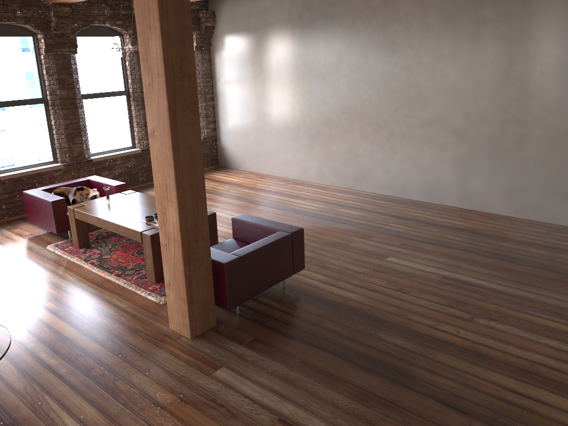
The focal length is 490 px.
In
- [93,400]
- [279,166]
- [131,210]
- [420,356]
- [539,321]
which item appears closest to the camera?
[93,400]

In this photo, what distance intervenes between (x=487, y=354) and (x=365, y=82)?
5.00 metres

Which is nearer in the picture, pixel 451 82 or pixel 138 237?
pixel 138 237

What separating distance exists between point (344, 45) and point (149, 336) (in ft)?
18.2

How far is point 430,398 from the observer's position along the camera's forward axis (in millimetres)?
3319

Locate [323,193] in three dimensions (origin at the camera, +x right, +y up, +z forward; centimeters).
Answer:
(66, -5, 823)

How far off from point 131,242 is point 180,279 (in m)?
2.53

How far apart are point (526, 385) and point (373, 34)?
5.55 meters

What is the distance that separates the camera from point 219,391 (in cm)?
346

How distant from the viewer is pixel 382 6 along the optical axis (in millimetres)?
7303

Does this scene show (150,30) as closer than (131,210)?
Yes

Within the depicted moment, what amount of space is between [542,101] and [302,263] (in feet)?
12.5

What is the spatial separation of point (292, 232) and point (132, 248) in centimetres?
237

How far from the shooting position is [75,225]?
19.9 feet

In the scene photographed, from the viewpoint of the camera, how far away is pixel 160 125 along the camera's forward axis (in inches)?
146

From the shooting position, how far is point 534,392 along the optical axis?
3.34 m

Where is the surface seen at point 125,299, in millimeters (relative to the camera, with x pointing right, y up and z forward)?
(-1569, -1076, 4851)

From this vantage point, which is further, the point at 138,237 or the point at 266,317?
the point at 138,237

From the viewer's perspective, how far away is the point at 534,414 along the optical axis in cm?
314

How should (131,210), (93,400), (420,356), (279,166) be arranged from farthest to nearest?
(279,166) > (131,210) > (420,356) > (93,400)

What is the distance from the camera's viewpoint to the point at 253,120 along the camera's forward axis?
9557 millimetres

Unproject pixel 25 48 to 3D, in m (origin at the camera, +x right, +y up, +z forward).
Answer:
(-3.91, 2.14, 7.43)

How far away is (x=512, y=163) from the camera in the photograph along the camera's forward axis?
21.7ft
